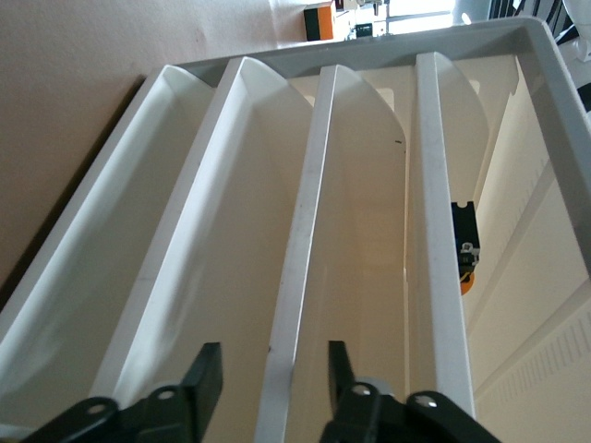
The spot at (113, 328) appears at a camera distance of 22.3 centimetres.
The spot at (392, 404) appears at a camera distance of 11.3 centimetres.
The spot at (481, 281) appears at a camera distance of 34.9 centimetres.
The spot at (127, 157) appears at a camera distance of 24.9 centimetres.
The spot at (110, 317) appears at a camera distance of 22.2 centimetres.
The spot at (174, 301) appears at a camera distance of 18.3 centimetres.
